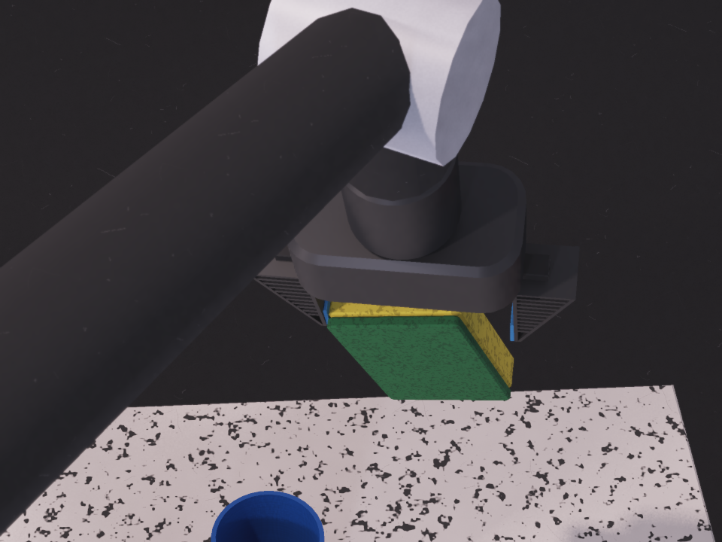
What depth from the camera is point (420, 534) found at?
115.8 cm

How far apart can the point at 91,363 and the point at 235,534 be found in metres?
0.70

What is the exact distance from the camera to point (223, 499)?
117.4cm

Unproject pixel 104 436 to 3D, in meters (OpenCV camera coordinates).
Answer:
(-0.195, 0.125, 1.211)

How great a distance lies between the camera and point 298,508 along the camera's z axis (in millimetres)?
1045

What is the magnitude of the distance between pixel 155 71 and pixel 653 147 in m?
0.88

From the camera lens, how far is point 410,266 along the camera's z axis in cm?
68.0

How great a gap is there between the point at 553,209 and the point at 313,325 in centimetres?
46.7

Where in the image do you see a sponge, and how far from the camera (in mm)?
(425, 351), 809 mm

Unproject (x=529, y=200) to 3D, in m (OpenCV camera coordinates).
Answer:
(0.277, -0.116, 2.630)

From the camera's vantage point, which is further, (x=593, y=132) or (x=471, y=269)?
(x=593, y=132)

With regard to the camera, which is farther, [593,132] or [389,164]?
[593,132]

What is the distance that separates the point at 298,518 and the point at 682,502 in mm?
308

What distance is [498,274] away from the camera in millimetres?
677

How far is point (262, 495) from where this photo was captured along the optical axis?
3.426 feet

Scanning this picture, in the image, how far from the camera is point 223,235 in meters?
0.43

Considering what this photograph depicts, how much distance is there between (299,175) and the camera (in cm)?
47.0

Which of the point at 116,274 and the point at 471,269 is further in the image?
the point at 471,269
